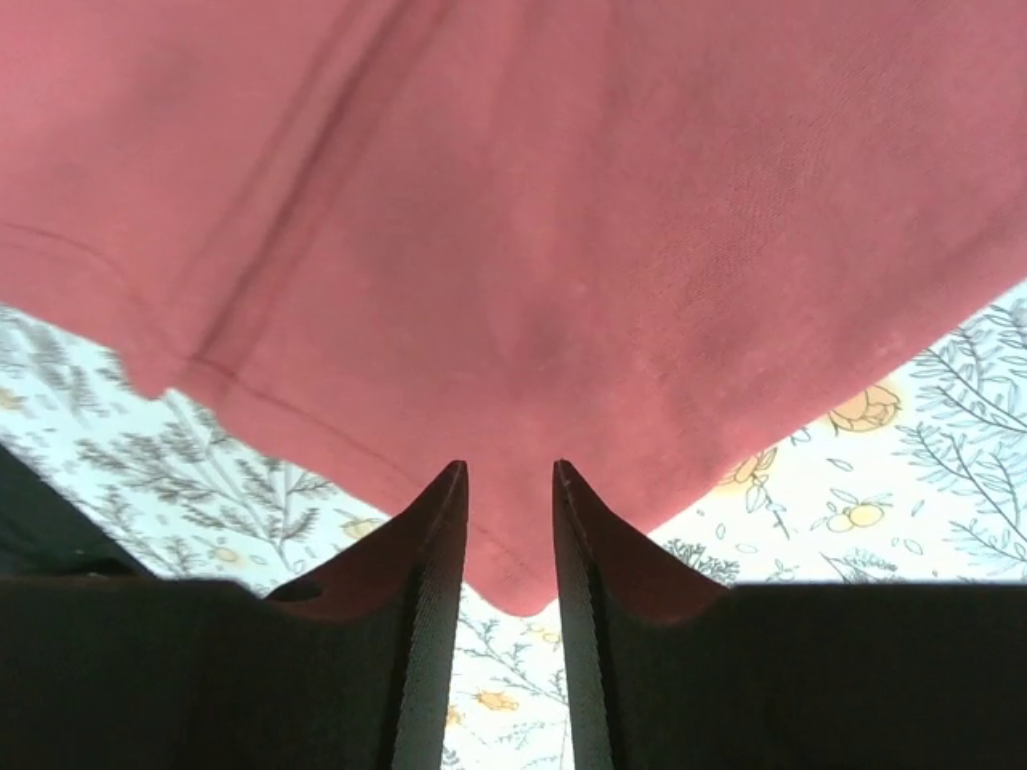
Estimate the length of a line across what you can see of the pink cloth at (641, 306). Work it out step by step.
True size ≈ 26.1 cm
Endpoints: (16, 306), (979, 306)
Size in pixels = 979 - 16 = 963 px
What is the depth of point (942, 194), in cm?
13.1
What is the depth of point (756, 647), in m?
0.03
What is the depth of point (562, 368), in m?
0.17
